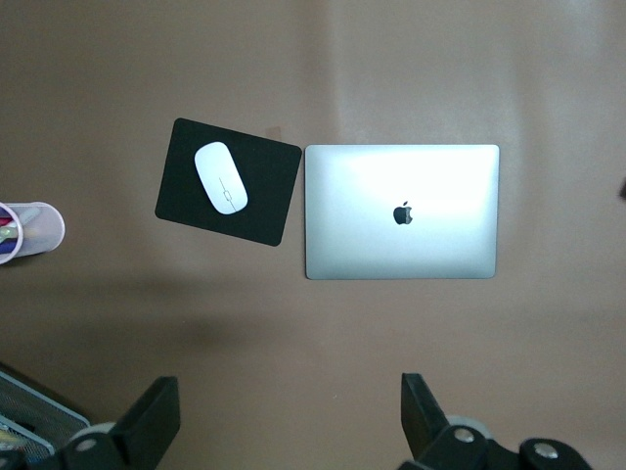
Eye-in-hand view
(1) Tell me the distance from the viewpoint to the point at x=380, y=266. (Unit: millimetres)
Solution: 605
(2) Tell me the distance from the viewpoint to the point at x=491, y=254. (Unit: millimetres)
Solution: 602
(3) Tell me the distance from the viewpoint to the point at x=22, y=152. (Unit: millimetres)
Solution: 600
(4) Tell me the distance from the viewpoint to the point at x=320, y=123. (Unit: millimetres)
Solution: 592
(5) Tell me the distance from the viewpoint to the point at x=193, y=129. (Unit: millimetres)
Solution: 594
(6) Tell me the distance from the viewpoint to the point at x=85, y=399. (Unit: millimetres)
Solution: 634
